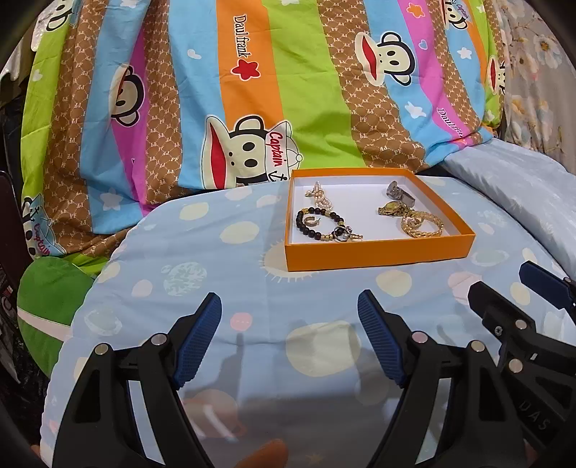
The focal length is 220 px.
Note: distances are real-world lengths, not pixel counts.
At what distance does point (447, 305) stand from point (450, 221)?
12.3 centimetres

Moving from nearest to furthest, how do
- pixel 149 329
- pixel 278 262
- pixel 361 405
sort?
pixel 361 405 → pixel 149 329 → pixel 278 262

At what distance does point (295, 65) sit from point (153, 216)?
46.2 cm

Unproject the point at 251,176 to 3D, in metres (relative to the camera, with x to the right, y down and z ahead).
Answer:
(-0.073, -0.113, 0.426)

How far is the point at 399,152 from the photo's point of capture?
0.408m

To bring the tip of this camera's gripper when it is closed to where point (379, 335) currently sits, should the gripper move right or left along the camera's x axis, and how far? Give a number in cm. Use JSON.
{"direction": "right", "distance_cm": 3.9}

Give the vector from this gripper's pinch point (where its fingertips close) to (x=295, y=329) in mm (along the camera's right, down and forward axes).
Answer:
(6, 38, 28)

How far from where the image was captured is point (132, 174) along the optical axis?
442mm

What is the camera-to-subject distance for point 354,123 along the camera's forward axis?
43.8 cm

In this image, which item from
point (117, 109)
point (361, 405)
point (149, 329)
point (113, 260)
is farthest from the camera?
point (117, 109)

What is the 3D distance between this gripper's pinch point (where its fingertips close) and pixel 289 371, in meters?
0.059

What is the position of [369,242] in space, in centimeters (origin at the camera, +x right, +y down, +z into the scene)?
(7.2, 0.7, 18.5)

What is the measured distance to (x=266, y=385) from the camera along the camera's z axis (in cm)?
12.4

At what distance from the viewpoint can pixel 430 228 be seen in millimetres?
244

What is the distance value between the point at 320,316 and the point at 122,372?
14.4cm

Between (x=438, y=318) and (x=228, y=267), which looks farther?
(x=228, y=267)

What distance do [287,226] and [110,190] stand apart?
481 mm

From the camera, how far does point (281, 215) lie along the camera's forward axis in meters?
0.298

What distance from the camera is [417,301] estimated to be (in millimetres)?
161

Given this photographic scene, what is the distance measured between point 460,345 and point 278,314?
0.505 ft

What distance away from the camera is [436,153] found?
39.5cm

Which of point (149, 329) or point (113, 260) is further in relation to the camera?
point (113, 260)

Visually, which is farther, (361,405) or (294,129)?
(294,129)

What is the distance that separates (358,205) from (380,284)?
5.87 inches

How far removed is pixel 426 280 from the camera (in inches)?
6.94

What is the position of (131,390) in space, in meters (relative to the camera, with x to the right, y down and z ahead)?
(-0.126, 0.126, 0.110)

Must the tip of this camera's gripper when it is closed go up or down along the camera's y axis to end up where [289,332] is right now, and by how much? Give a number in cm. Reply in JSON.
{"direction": "down", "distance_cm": 4.0}
